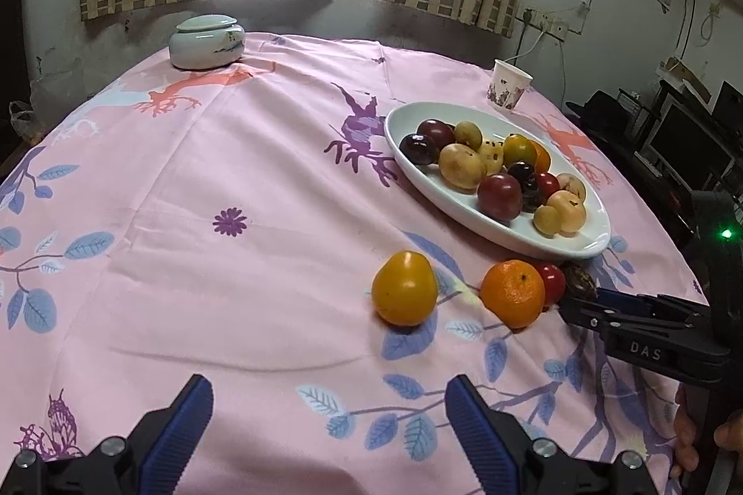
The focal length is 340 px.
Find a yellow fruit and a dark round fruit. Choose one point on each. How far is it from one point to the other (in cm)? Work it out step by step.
Yellow fruit: at (405, 288), depth ≈ 17.8 cm
Dark round fruit: at (579, 277), depth ≈ 21.4 cm
Offset across the image ≈ 15.7 cm
Depth offset = 21.4 - 17.8 = 3.6 cm
Straight-line distance = sqrt(offset across the image^2 + depth offset^2) = sqrt(15.7^2 + 3.6^2) = 16.1 cm
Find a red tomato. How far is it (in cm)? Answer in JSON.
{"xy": [552, 280], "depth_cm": 20.2}
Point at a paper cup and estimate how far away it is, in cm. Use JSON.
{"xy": [507, 83], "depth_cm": 43.4}
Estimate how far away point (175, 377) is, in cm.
16.1
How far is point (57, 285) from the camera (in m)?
0.179
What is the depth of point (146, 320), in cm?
17.8
